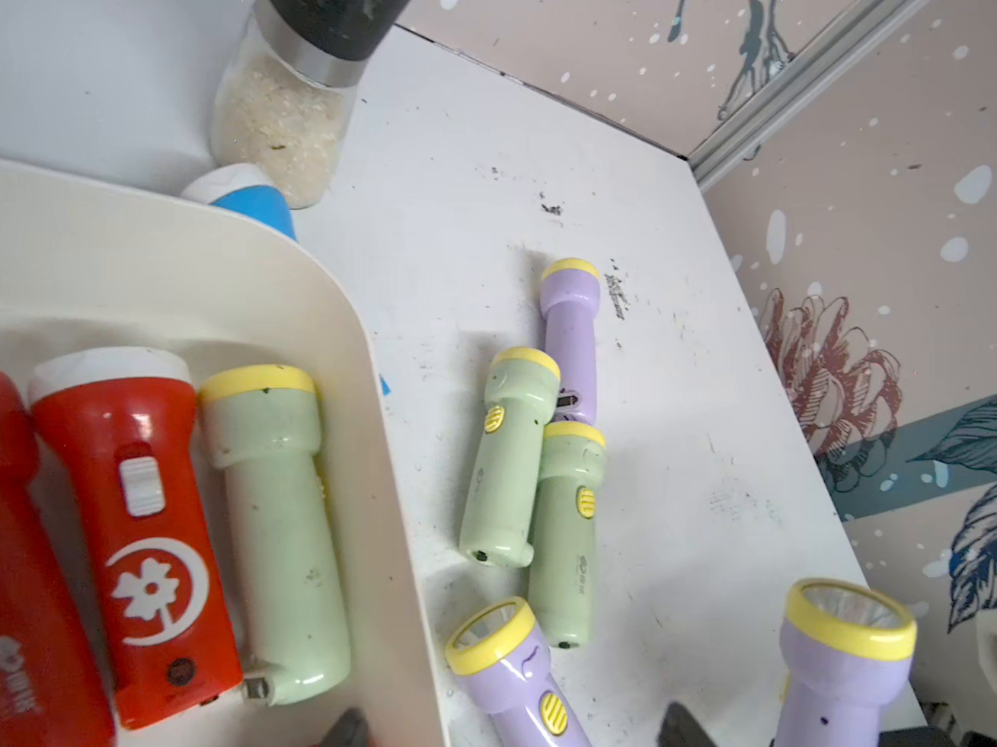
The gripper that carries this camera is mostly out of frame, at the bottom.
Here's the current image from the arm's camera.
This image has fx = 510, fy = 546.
Forward gap along the gripper's pointing direction between gripper tips and the pale green torch @ (258, 401), in centimeters? Tell me briefly.
Around 12 cm forward.
To point the jaws dead-on at the pale green torch @ (258, 401), how much should they move horizontally and vertically in the gripper frame, in centimeters? Tell me briefly.
10 cm left and 1 cm up, roughly.
Side of the red flashlight @ (111, 398) with respect to the end effector: left or right? Tell me briefly.
Left.
The lilac flashlight @ (496, 649) within 20 cm of the fingers' ends? Answer yes or no.
yes
